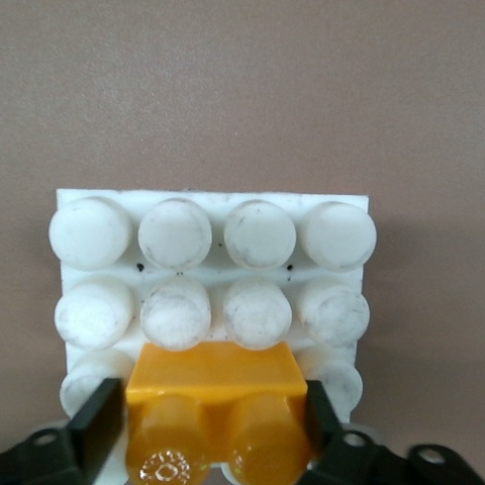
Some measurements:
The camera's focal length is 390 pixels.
From the viewpoint of this photo, the yellow block is 13.4 centimeters away.
Relative to the jaws, the side-to-side position of the yellow block is 0.3 centimeters right.
